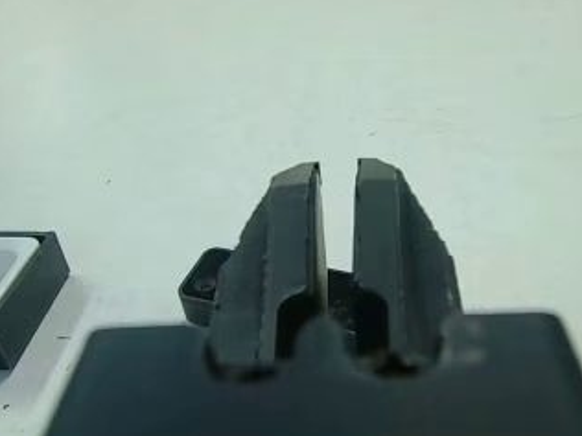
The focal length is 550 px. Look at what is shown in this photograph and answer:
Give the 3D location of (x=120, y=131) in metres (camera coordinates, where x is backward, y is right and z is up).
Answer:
(-0.327, -0.099, 0.051)

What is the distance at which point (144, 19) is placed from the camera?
48.1 cm

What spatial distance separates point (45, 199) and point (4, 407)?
11.8 centimetres

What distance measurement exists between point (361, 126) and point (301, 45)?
0.14 meters

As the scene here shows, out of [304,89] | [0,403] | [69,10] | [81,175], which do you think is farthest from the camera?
[69,10]

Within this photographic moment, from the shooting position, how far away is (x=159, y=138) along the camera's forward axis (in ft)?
1.05

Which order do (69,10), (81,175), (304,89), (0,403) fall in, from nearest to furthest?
1. (0,403)
2. (81,175)
3. (304,89)
4. (69,10)

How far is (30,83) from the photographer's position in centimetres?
38.4

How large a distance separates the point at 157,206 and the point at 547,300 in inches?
7.06

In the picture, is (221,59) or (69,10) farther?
(69,10)

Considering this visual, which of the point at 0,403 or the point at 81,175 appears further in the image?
the point at 81,175

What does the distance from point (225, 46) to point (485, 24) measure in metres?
0.22

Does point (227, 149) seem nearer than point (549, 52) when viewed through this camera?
Yes

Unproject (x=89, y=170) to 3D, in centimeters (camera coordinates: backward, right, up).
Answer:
(-29.6, -10.5, 2.5)

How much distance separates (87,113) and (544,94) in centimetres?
29.0

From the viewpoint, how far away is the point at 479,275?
0.723ft

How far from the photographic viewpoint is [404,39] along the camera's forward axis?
1.391ft

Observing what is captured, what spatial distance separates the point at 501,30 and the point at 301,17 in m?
0.17

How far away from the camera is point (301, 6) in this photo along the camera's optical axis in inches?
19.56

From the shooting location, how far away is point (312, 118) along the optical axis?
33.0 centimetres

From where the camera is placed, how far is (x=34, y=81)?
38.6 centimetres

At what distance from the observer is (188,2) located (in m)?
0.51

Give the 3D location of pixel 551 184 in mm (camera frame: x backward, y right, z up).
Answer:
(-266, 131, 17)
